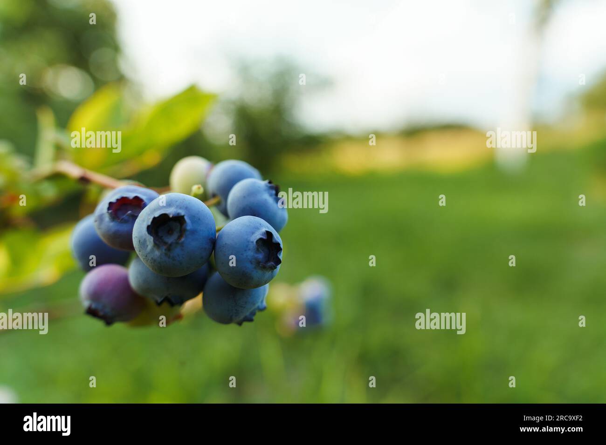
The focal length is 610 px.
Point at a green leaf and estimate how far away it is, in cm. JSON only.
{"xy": [139, 130], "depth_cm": 16.4}
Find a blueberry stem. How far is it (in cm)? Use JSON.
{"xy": [84, 175], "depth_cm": 13.5}
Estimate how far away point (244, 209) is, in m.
0.120
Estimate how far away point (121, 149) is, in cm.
17.0
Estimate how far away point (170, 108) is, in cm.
16.1
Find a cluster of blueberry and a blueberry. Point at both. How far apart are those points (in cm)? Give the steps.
Cluster of blueberry: pixel (182, 245), depth ≈ 11.1 cm
Blueberry: pixel (175, 235), depth ≈ 11.1 cm
Difference in the image plane ≈ 0.2 cm
Depth difference = 11.1 − 11.1 = 0.0 cm
Distance = √(difference in the image plane² + depth difference²) = √(0.2² + 0.0²) = 0.2 cm
